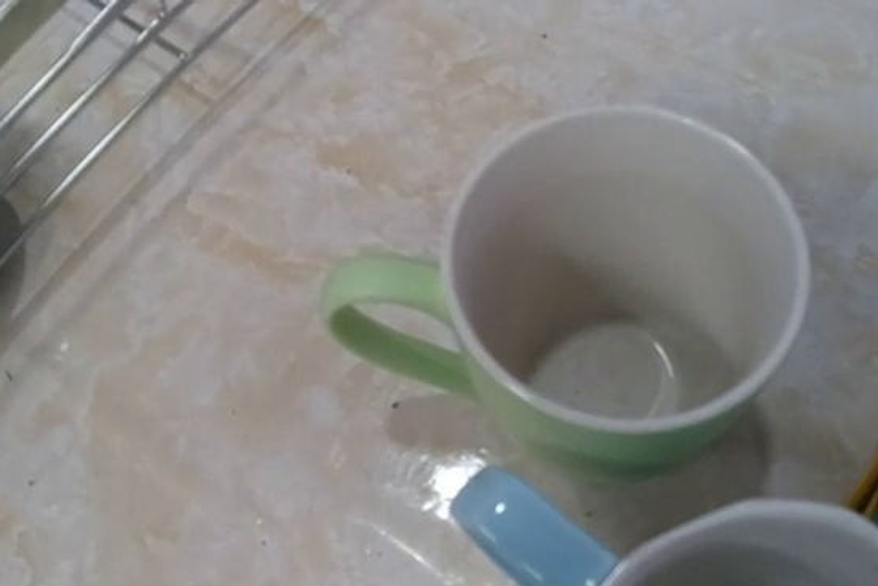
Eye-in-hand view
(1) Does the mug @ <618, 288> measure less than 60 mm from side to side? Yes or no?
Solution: No.
